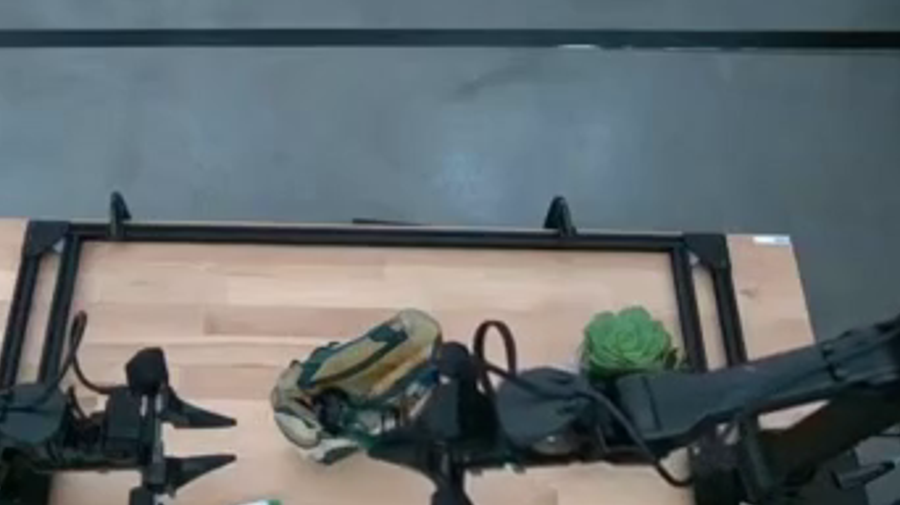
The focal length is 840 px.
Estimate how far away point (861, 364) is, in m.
0.656
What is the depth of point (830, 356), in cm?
66.7
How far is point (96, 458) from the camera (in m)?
0.840
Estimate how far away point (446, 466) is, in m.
0.770
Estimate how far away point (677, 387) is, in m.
0.703
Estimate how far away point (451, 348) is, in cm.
80.1
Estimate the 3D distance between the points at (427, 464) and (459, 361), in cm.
10.6
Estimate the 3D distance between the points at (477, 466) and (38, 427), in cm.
40.3
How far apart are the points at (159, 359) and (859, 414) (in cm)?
68.1
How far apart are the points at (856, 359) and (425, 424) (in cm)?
35.9
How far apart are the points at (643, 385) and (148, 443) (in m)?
0.488
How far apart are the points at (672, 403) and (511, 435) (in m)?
0.136
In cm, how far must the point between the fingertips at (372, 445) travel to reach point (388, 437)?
2.0
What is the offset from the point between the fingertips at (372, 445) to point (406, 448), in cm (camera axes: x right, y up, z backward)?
3.2, 0.0, 3.0
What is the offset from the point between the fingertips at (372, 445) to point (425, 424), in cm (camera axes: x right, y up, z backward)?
4.9, 2.3, 3.2
